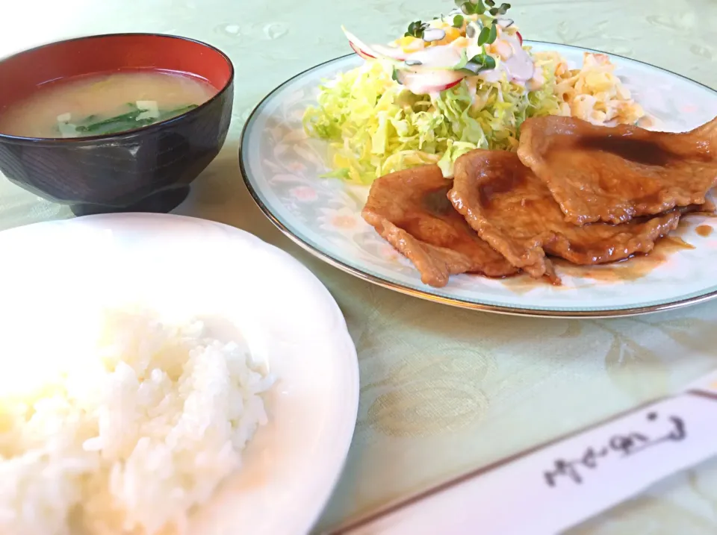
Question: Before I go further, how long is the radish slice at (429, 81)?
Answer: 3.1 centimeters.

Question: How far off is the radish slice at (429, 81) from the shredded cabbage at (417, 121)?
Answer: 2.0 centimeters.

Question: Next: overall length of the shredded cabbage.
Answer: 12.4 centimeters.

